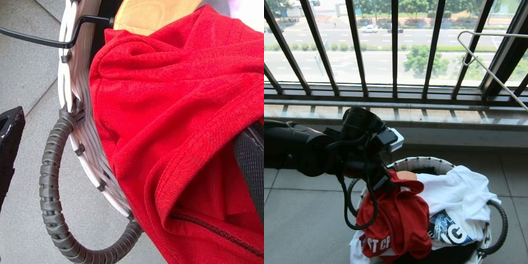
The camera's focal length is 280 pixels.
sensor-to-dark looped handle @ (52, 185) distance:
17.4 centimeters
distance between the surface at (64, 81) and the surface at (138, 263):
58.8 centimeters
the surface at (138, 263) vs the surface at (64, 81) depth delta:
46.0 centimeters
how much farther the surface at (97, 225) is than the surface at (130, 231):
41.2 centimeters
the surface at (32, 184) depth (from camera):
58.9 centimeters
